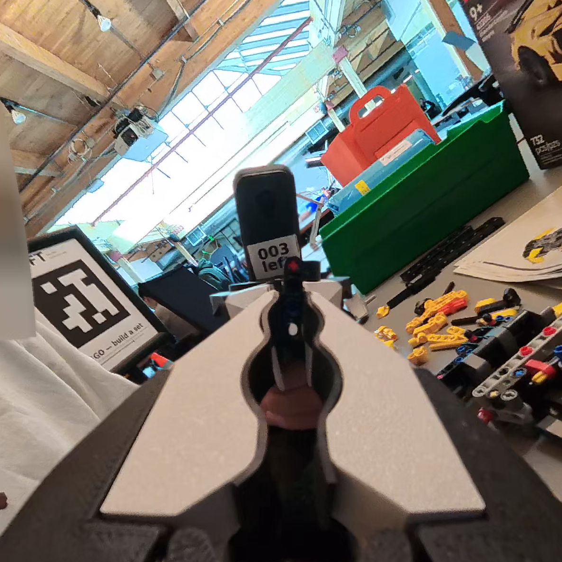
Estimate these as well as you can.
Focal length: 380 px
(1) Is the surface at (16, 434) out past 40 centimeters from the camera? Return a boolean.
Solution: false
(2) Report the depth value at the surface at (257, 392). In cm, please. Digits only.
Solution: 10.1
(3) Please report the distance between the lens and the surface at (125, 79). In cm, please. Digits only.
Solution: 499.4
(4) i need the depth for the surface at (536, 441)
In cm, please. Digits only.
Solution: 16.8
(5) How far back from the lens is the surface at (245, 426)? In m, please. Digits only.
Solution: 0.076
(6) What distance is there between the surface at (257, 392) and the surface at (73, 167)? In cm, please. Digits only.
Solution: 588.0
